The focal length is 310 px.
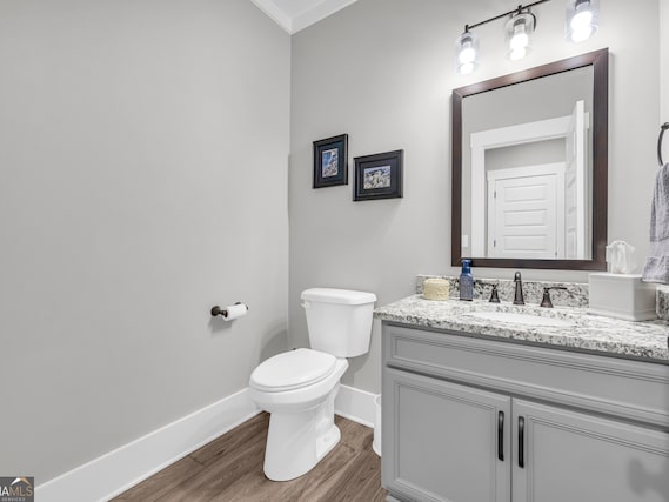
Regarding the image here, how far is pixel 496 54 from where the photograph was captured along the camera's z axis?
1536mm

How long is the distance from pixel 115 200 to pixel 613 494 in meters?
2.02

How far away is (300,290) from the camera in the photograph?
7.30 feet

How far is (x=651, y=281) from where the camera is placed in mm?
997

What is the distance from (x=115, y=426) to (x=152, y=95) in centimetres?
153

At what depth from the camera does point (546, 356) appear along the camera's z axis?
3.09 feet

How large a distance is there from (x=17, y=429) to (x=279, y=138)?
6.40 feet

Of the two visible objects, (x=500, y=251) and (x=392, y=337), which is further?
(x=500, y=251)

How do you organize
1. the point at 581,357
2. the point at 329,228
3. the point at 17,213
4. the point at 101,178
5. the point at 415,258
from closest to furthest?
1. the point at 581,357
2. the point at 17,213
3. the point at 101,178
4. the point at 415,258
5. the point at 329,228

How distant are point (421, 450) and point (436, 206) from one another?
1.15m

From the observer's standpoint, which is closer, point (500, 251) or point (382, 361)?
point (382, 361)

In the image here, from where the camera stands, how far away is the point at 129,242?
4.71 feet

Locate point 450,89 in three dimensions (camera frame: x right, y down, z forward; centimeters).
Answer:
(62, -85, 165)

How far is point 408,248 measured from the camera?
1.78 m

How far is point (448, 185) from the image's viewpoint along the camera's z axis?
5.45ft

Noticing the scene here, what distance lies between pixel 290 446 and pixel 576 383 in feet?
3.93

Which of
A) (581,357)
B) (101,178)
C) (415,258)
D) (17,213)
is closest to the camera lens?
(581,357)

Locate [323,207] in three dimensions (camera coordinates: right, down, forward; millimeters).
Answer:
(-69, -294, 2108)

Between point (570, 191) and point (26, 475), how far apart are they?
244 centimetres

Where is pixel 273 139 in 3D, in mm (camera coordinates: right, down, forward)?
(-419, -770, 2154)

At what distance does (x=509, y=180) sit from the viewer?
1495 millimetres

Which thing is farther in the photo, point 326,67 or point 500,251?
point 326,67

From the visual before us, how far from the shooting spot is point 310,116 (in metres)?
2.18
